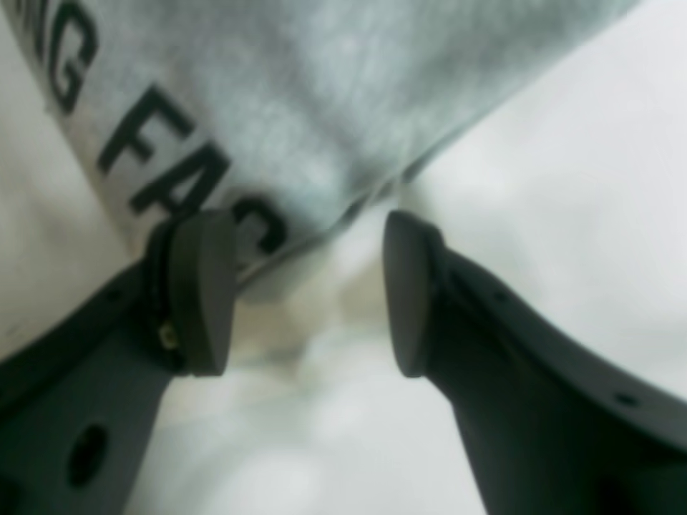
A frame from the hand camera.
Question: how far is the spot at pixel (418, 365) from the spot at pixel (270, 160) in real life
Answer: ~0.087 m

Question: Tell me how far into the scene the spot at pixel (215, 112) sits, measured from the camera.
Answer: ~0.136 m

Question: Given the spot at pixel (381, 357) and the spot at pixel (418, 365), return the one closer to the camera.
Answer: the spot at pixel (418, 365)

